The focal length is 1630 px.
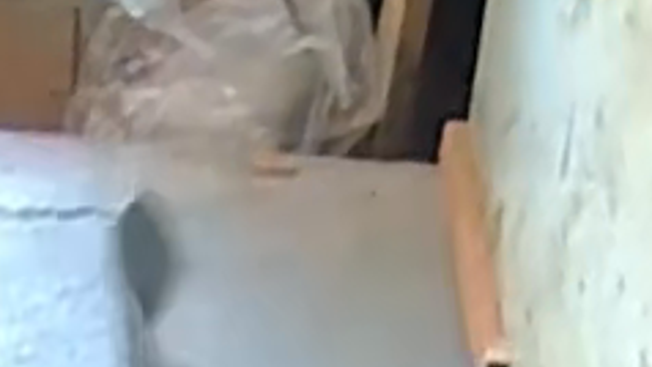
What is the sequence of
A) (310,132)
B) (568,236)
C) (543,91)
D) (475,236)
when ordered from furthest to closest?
(310,132), (475,236), (543,91), (568,236)

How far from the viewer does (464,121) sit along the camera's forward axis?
46.61 inches

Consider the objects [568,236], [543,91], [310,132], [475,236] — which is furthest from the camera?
[310,132]

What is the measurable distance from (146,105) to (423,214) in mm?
266

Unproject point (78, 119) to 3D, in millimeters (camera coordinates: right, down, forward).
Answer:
(-194, -50, 1268)

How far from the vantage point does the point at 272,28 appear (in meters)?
1.21

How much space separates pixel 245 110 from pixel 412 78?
126 mm

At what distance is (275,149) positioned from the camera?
4.026 ft

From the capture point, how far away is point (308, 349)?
3.287ft

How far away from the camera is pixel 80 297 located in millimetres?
1009

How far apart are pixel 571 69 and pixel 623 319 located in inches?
7.08

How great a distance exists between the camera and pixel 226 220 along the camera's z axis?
3.549 feet

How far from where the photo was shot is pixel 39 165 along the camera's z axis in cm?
113.4

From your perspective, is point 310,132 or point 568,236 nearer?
point 568,236

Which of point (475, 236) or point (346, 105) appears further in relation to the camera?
point (346, 105)

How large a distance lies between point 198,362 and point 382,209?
0.20 metres

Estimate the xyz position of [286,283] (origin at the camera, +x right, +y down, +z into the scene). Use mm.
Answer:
(-25, 64, 1044)

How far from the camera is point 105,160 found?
3.763 ft

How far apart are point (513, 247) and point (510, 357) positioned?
7.0 centimetres

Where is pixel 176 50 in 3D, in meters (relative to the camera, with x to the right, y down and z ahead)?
(-0.114, -0.102, 1.250)

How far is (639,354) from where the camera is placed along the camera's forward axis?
65.2 cm

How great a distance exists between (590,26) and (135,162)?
443 mm
